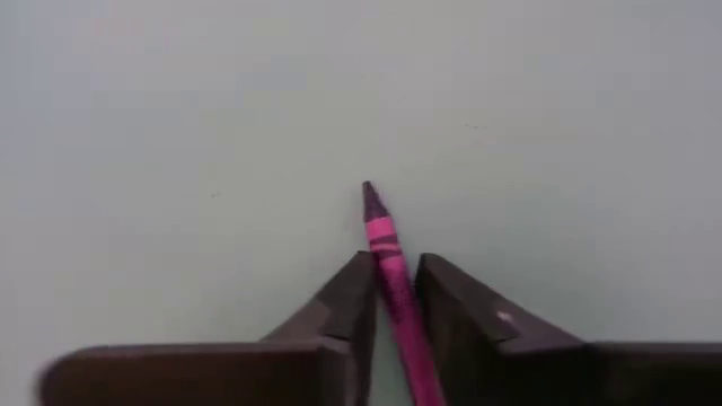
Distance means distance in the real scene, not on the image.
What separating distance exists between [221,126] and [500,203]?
107mm

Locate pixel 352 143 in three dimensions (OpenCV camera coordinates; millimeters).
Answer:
(-4, -23, 134)

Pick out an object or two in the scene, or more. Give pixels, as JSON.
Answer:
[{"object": "purple-pink crayon", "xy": [384, 244]}]

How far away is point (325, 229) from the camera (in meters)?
0.128

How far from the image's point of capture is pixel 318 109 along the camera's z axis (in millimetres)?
138

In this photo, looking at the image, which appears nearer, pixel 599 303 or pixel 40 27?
pixel 599 303

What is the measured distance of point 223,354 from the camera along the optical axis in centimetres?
3.5

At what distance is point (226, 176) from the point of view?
13.7cm

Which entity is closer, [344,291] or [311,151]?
[344,291]

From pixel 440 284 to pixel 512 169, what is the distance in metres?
0.062

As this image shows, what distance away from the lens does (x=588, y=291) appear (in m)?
0.115

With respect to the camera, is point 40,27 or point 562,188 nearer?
point 562,188

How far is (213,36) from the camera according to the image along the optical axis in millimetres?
150

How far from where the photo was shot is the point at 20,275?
13.8 centimetres

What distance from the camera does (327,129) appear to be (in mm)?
136

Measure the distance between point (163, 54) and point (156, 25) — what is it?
15 mm

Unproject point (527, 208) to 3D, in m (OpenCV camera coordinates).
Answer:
(0.055, 0.001, 0.122)

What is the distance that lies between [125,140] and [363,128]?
9.6 centimetres
